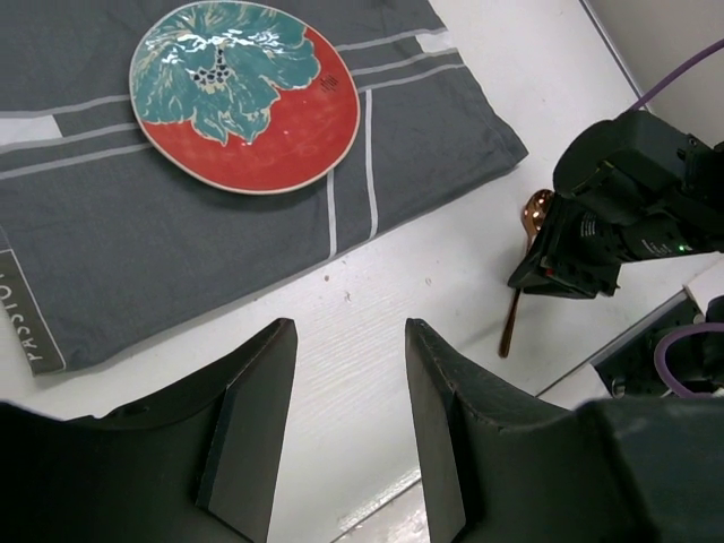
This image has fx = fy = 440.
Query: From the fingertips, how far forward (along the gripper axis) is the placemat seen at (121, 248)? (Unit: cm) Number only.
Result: 17.3
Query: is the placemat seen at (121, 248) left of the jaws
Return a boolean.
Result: true
